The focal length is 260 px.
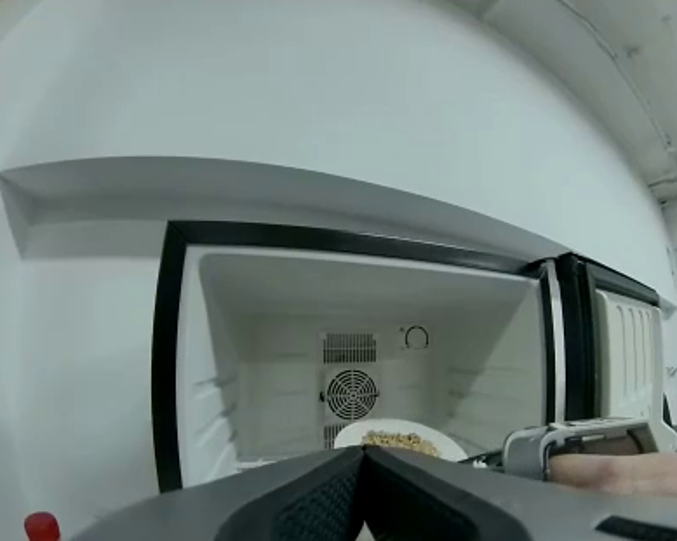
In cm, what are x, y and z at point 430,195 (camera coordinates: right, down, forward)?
(20.2, -17.2, 57.1)

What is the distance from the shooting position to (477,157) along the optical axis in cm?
66.9

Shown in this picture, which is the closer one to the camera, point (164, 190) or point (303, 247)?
point (303, 247)

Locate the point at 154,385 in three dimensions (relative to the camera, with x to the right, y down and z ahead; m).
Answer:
(-0.140, 0.079, 0.162)

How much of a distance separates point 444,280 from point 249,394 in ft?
0.989

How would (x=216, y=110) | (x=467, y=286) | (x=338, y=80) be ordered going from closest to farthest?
(x=467, y=286) < (x=216, y=110) < (x=338, y=80)

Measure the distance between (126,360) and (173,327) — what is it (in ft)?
1.330

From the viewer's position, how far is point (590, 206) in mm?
917

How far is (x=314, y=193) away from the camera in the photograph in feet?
1.873

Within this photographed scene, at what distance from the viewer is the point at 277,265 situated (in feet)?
0.742

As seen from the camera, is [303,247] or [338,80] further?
[338,80]

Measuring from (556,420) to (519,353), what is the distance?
0.091 metres

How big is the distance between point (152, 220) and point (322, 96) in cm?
45.7

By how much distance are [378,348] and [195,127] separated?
0.524 meters

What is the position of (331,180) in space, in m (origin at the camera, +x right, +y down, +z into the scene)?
(-0.015, -0.182, 0.528)

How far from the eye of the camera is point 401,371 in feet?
1.332

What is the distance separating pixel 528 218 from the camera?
680 millimetres

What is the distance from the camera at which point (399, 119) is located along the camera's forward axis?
0.610m

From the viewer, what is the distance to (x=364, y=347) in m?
0.405

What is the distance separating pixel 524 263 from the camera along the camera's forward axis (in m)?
0.269

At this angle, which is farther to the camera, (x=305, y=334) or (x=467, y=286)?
(x=305, y=334)

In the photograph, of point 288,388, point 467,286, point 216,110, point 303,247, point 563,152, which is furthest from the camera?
point 563,152

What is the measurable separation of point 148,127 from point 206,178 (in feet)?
0.493
